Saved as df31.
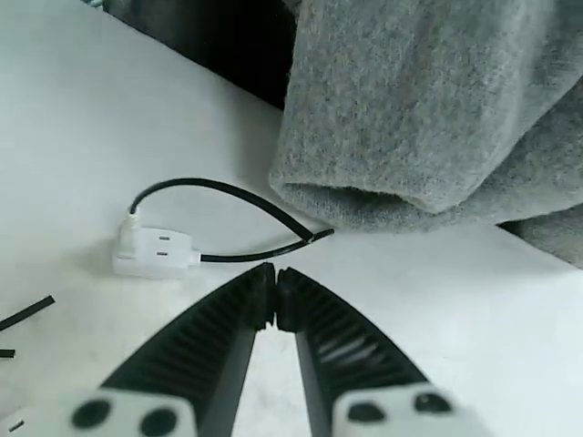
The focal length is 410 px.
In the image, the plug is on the left.
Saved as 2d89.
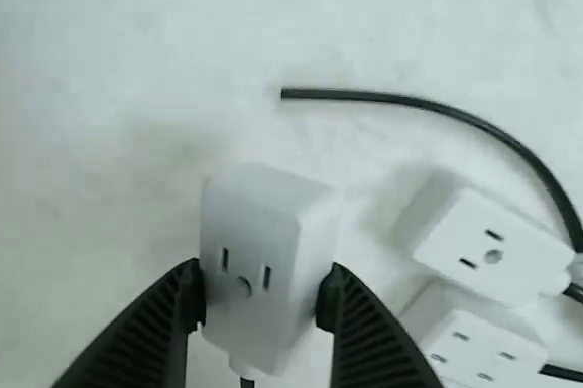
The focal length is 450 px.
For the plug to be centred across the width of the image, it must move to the left.
